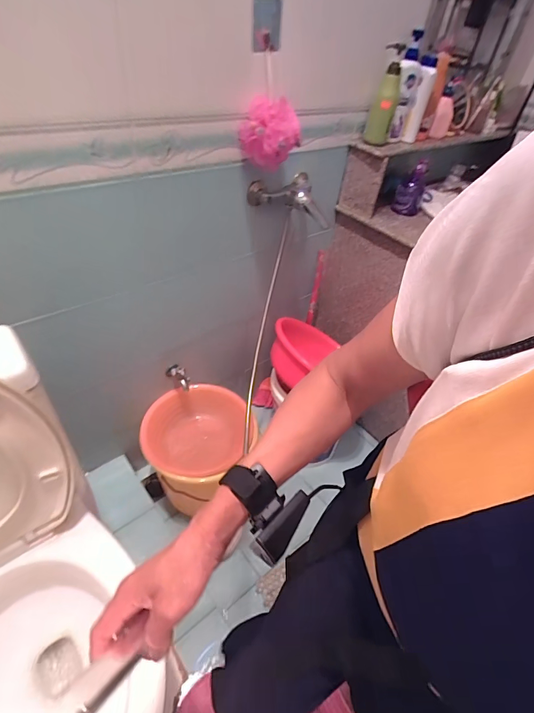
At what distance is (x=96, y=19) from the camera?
2.114ft

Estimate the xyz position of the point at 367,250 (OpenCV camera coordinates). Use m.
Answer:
(0.329, -0.347, 1.230)

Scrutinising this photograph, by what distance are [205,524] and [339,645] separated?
24.4 cm

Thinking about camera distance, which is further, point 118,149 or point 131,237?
point 131,237

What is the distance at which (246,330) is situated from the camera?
1366 mm

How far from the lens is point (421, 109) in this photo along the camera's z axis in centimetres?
108.8

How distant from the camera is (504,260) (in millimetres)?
202

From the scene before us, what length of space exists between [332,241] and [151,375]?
2.511ft

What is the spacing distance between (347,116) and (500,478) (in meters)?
1.098

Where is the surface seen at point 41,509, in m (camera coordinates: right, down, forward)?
(-0.380, 0.257, 0.634)

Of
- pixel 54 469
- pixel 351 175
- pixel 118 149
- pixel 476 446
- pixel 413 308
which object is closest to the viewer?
pixel 476 446

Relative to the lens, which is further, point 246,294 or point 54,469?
point 246,294

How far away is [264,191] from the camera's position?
37.89 inches

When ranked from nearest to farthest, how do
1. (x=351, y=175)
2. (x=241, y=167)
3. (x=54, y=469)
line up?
(x=54, y=469) → (x=241, y=167) → (x=351, y=175)

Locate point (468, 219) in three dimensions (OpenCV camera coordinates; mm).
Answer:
(121, -82, 225)

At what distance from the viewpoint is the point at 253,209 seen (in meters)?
0.978

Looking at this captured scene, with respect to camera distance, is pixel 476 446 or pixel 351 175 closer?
pixel 476 446

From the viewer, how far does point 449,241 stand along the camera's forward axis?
24.0 cm

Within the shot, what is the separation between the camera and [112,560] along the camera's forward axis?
0.702 meters

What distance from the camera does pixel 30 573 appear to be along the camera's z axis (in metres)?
0.657

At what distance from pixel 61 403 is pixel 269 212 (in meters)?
0.828

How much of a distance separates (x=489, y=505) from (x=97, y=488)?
4.001 ft

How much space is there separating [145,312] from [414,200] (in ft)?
2.993
